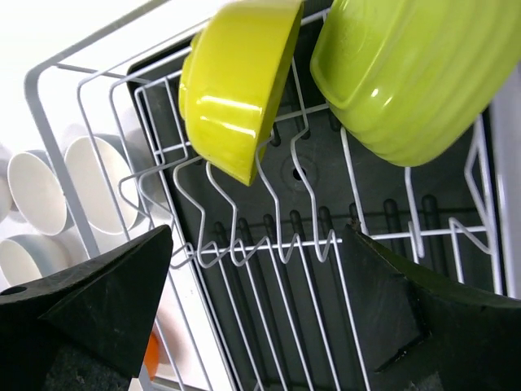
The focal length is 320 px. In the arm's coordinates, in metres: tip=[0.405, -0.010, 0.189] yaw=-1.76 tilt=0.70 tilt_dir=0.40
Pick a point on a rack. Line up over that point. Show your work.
Rack: pixel (324, 244)
Spot straight below the gripper: (336, 166)
Gap right in the picture ≈ 0.000 m
Gap up in the picture ≈ -0.063 m
Picture right, in the arm's axes = (cos(yaw), sin(yaw)) = (cos(-1.76), sin(-1.76)) = (-0.188, -0.982)
Picture up, in the arm's axes = (-sin(yaw), cos(yaw)) = (0.982, -0.188)
Move = gap right × picture right + gap up × picture up = 0.000 × (-0.188, -0.982) + (-0.063) × (0.982, -0.188) = (-0.062, 0.012) m
Target = tip + move = (0.405, -0.010) + (-0.062, 0.012) = (0.343, 0.002) m
Distance to move = √((-0.062)² + 0.012²) = 0.063 m
Lined up already (within 0.02 m)? 0.063 ≥ 0.02, so no
